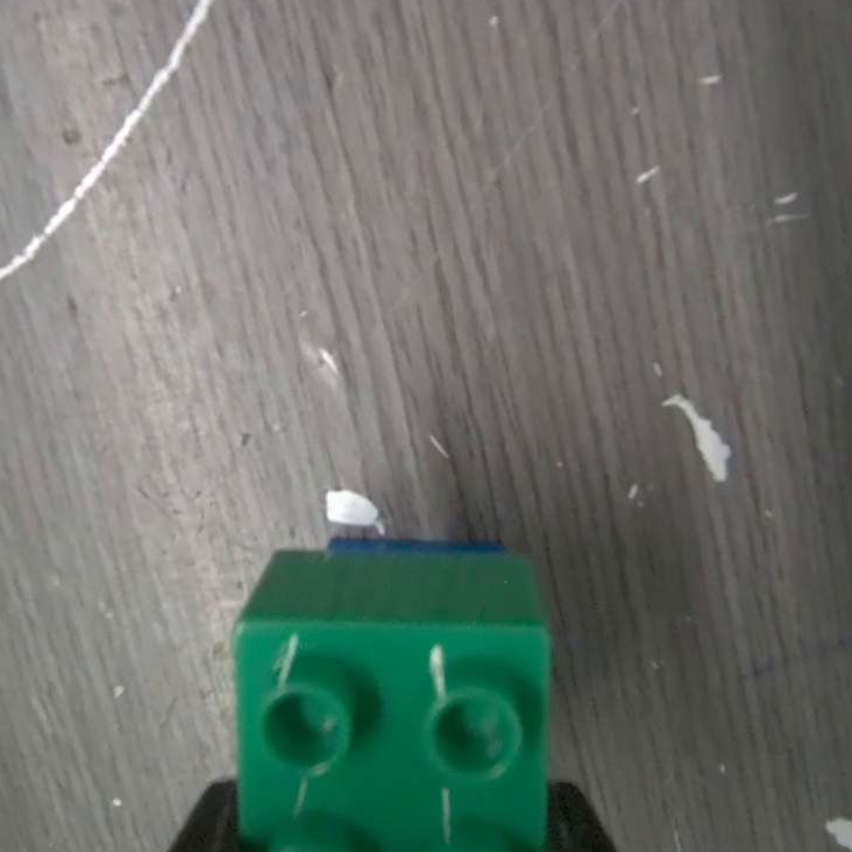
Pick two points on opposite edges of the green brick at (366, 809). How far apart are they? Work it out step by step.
True size ≈ 3.1 cm
Edge pixels: (239, 809), (545, 809)
Size in the image = 545 - 239 = 306 px
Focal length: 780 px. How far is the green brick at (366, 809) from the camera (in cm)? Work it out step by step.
Distance from the camera = focal length · true size / size in the image = 780 · 3.1 / 306 = 7.9 cm
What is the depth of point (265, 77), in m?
0.127
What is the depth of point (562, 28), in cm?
12.2
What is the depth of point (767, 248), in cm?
12.5
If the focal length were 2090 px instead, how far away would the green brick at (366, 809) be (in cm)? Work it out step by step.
Distance from the camera = focal length · true size / size in the image = 2090 · 3.1 / 306 = 21.2 cm
